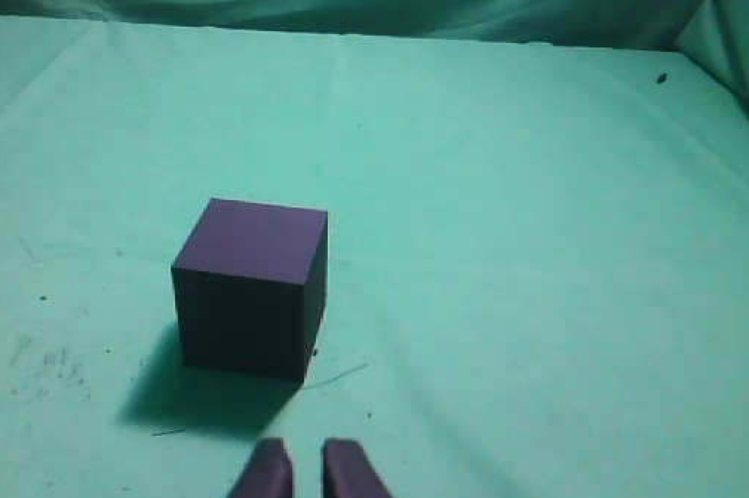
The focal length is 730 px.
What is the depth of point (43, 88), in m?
0.556
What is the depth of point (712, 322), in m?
0.346
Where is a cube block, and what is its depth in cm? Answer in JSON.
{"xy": [249, 269], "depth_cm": 28.6}
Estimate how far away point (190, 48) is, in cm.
62.6
